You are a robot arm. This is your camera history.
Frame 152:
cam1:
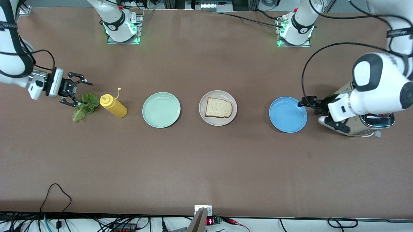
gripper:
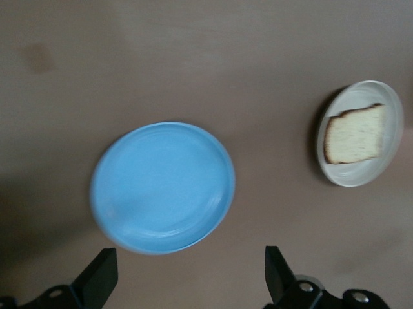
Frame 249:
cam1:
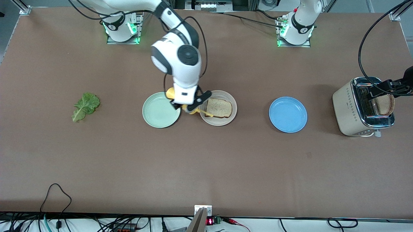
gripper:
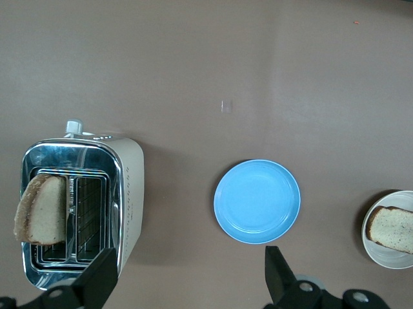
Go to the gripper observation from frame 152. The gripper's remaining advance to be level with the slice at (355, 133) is 11.9in.
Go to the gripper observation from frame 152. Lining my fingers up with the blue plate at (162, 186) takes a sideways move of 2.3in left.
